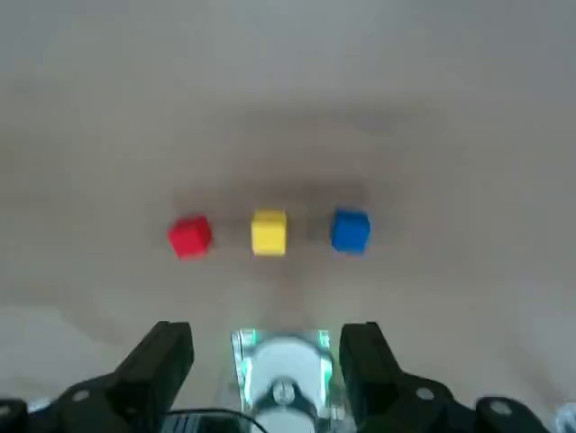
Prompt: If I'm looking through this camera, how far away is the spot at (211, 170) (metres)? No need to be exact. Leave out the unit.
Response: 0.54

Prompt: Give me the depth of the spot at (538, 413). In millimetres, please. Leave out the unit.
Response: 765

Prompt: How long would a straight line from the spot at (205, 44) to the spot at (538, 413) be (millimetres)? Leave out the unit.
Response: 993

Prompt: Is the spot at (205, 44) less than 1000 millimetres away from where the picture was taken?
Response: yes

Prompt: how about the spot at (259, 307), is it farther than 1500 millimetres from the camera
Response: no

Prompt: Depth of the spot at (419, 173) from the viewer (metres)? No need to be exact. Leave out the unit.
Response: 0.53

